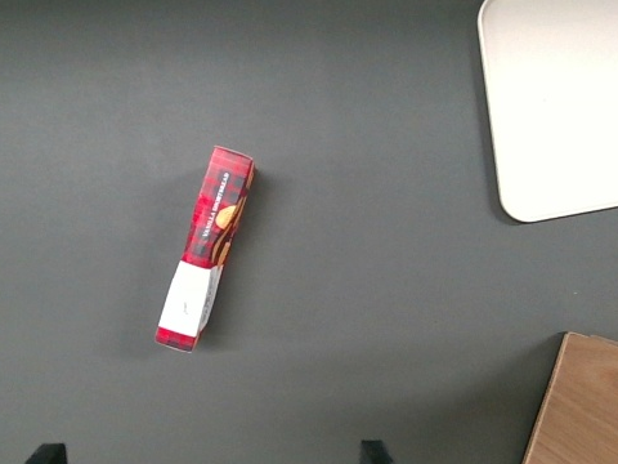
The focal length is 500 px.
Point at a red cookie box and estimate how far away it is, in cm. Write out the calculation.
Pixel: (205, 249)
Endpoints: (174, 349), (236, 152)
Span in the image = √((236 - 174)² + (349 - 152)²) = 207 px
Physical span ≈ 22.2 cm
Distance from the camera = focal length × physical span / span in the image = 500 × 22.2 / 207 = 53.6 cm
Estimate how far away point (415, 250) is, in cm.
60.2
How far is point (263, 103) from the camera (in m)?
0.585
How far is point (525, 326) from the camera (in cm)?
61.0
